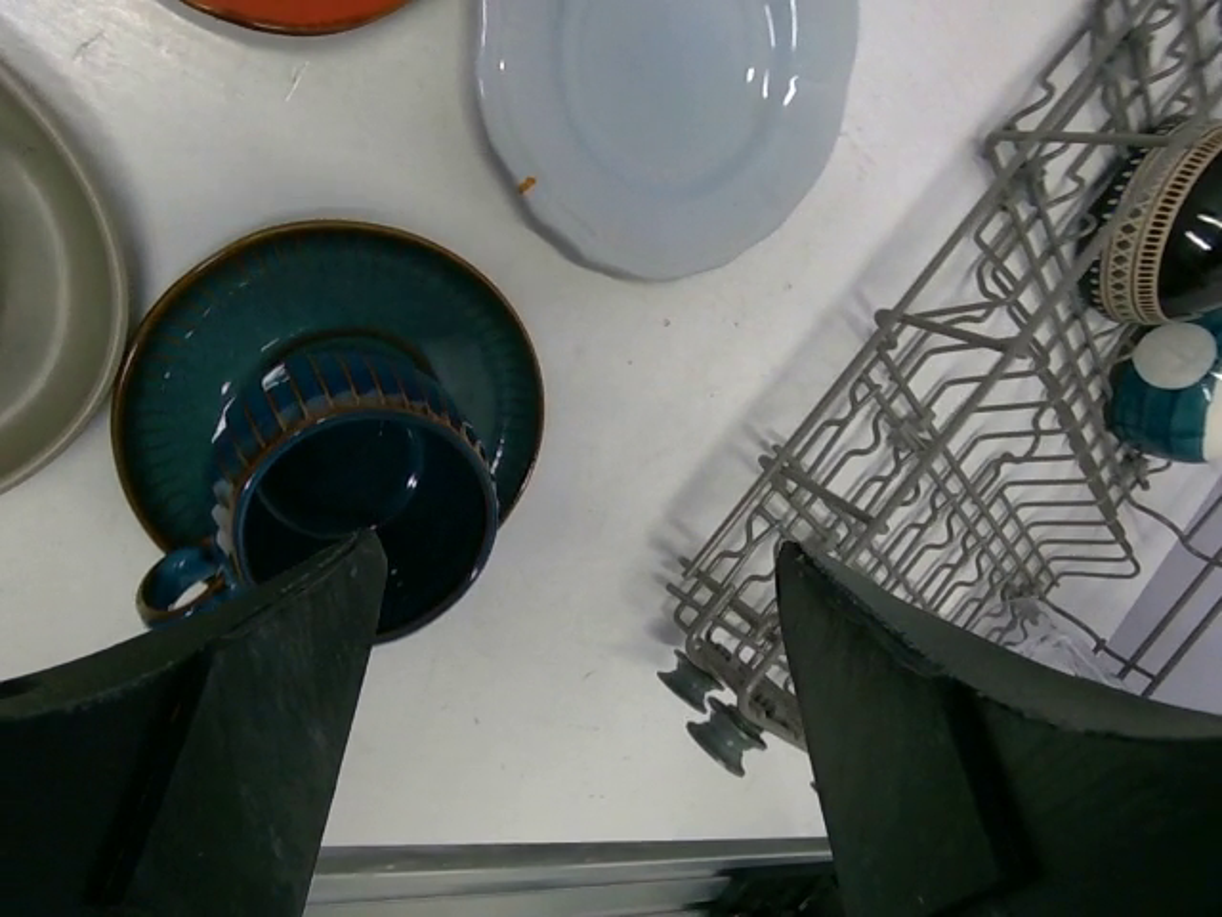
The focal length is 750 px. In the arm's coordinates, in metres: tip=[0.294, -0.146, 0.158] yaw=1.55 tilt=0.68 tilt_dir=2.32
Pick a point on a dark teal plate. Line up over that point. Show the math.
Dark teal plate: pixel (294, 285)
Going straight down, the gripper lands at: (448, 422)
Gap right in the picture: about -0.028 m
Gap up in the picture: about 0.031 m
Picture right, in the arm's axes = (cos(yaw), sin(yaw)) = (cos(1.55), sin(1.55)) = (0.021, 1.000)
Picture up, in the arm's axes = (-sin(yaw), cos(yaw)) = (-1.000, 0.021)
Move = gap right * picture right + gap up * picture up = -0.028 * (0.021, 1.000) + 0.031 * (-1.000, 0.021) = (-0.032, -0.027) m
Target = tip + move = (0.294, -0.146) + (-0.032, -0.027) = (0.262, -0.173) m
Length of the move = sqrt((-0.032)^2 + (-0.027)^2) = 0.042 m
Already lined up (within 0.02 m)? 0.042 >= 0.02, so no
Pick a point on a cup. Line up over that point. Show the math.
Cup: pixel (346, 440)
Going straight down, the gripper lands at: (448, 422)
Gap right in the picture: about -0.020 m
Gap up in the picture: about -0.022 m
Picture right, in the arm's axes = (cos(yaw), sin(yaw)) = (cos(1.55), sin(1.55)) = (0.021, 1.000)
Picture up, in the arm's axes = (-sin(yaw), cos(yaw)) = (-1.000, 0.021)
Move = gap right * picture right + gap up * picture up = -0.020 * (0.021, 1.000) + (-0.022) * (-1.000, 0.021) = (0.022, -0.020) m
Target = tip + move = (0.294, -0.146) + (0.022, -0.020) = (0.316, -0.166) m
Length of the move = sqrt(0.022^2 + (-0.020)^2) = 0.030 m
Already lined up (within 0.02 m)? 0.030 >= 0.02, so no
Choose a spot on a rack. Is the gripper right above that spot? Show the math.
Rack: pixel (961, 469)
Going straight down, the gripper lands at: (448, 422)
Gap right in the picture: about 0.327 m
Gap up in the picture: about -0.109 m
Picture right, in the arm's axes = (cos(yaw), sin(yaw)) = (cos(1.55), sin(1.55)) = (0.021, 1.000)
Picture up, in the arm's axes = (-sin(yaw), cos(yaw)) = (-1.000, 0.021)
Move = gap right * picture right + gap up * picture up = 0.327 * (0.021, 1.000) + (-0.109) * (-1.000, 0.021) = (0.116, 0.325) m
Target = tip + move = (0.294, -0.146) + (0.116, 0.325) = (0.410, 0.179) m
Length of the move = sqrt(0.116^2 + 0.325^2) = 0.345 m
Lined up (within 0.02 m)? 0.345 >= 0.02, so no
